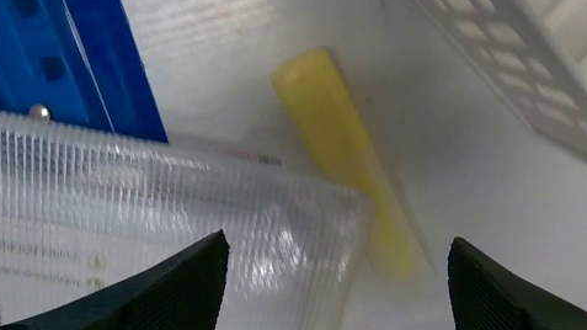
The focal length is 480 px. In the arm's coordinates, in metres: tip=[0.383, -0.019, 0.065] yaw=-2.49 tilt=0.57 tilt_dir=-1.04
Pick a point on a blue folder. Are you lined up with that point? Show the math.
Blue folder: pixel (60, 11)
Spot straight below the gripper: (332, 204)
Error right in the picture: about -0.092 m
Error up in the picture: about 0.069 m
Picture right, in the arm's axes = (cos(yaw), sin(yaw)) = (cos(-2.49), sin(-2.49)) = (-0.795, -0.606)
Picture up, in the arm's axes = (-sin(yaw), cos(yaw)) = (0.606, -0.795)
Move = error right * picture right + error up * picture up = -0.092 * (-0.795, -0.606) + 0.069 * (0.606, -0.795) = (0.115, 0.001) m
New position = tip + move = (0.383, -0.019) + (0.115, 0.001) = (0.498, -0.018) m
Length of the move = sqrt(0.115^2 + 0.001^2) = 0.115 m
Lined up (within 0.02 m)? 0.115 >= 0.02, so no
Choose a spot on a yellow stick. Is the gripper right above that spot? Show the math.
Yellow stick: pixel (339, 147)
Spot straight below the gripper: (332, 204)
Error right in the picture: about 0.003 m
Error up in the picture: about 0.020 m
Picture right, in the arm's axes = (cos(yaw), sin(yaw)) = (cos(-2.49), sin(-2.49)) = (-0.795, -0.606)
Picture up, in the arm's axes = (-sin(yaw), cos(yaw)) = (0.606, -0.795)
Move = error right * picture right + error up * picture up = 0.003 * (-0.795, -0.606) + 0.020 * (0.606, -0.795) = (0.010, -0.018) m
New position = tip + move = (0.383, -0.019) + (0.010, -0.018) = (0.393, -0.037) m
Length of the move = sqrt(0.010^2 + (-0.018)^2) = 0.021 m
Lined up (within 0.02 m)? 0.021 >= 0.02, so no
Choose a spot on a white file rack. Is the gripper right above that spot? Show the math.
White file rack: pixel (576, 36)
Spot straight below the gripper: (332, 204)
Error right in the picture: about 0.097 m
Error up in the picture: about 0.062 m
Picture right, in the arm's axes = (cos(yaw), sin(yaw)) = (cos(-2.49), sin(-2.49)) = (-0.795, -0.606)
Picture up, in the arm's axes = (-sin(yaw), cos(yaw)) = (0.606, -0.795)
Move = error right * picture right + error up * picture up = 0.097 * (-0.795, -0.606) + 0.062 * (0.606, -0.795) = (-0.040, -0.108) m
New position = tip + move = (0.383, -0.019) + (-0.040, -0.108) = (0.343, -0.127) m
Length of the move = sqrt((-0.040)^2 + (-0.108)^2) = 0.115 m
Lined up (within 0.02 m)? 0.115 >= 0.02, so no
